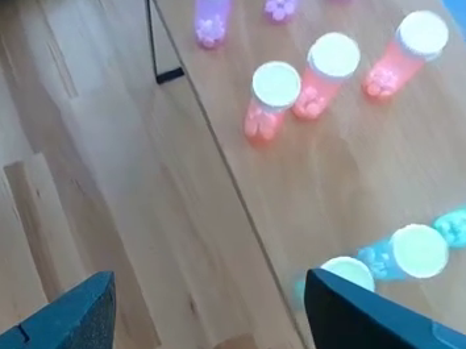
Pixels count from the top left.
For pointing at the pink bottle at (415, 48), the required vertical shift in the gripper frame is up.
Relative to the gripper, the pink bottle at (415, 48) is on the right.
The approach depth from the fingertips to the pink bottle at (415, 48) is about 16 centimetres.
